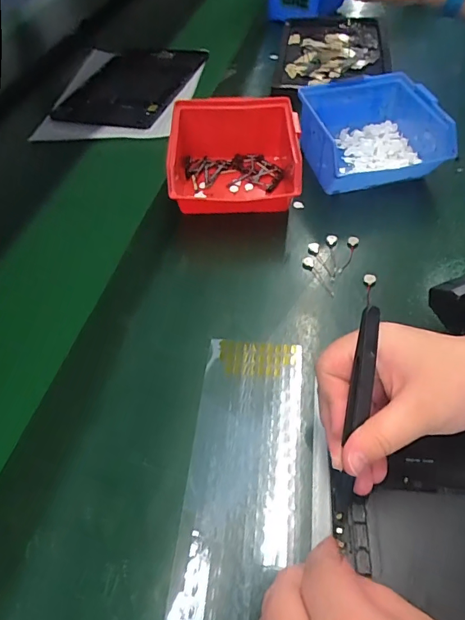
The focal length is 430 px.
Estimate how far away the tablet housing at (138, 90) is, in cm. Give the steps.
Endpoints: (50, 116), (208, 54)
True size ≈ 25.0 cm
Size in the image = √((208 - 50)² + (116 - 54)²) = 170 px
Depth = focal length · true size / size in the image = 430 · 25.0 / 170 = 63.2 cm
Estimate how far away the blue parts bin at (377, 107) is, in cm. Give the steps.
Endpoints: (301, 148), (455, 122)
True size ≈ 16.5 cm
Size in the image = √((455 - 301)² + (148 - 122)²) = 156 px
Depth = focal length · true size / size in the image = 430 · 16.5 / 156 = 45.5 cm
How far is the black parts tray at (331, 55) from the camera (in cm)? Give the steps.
Endpoints: (273, 77), (391, 64)
True size ≈ 17.4 cm
Size in the image = √((391 - 273)² + (77 - 64)²) = 119 px
Depth = focal length · true size / size in the image = 430 · 17.4 / 119 = 62.9 cm
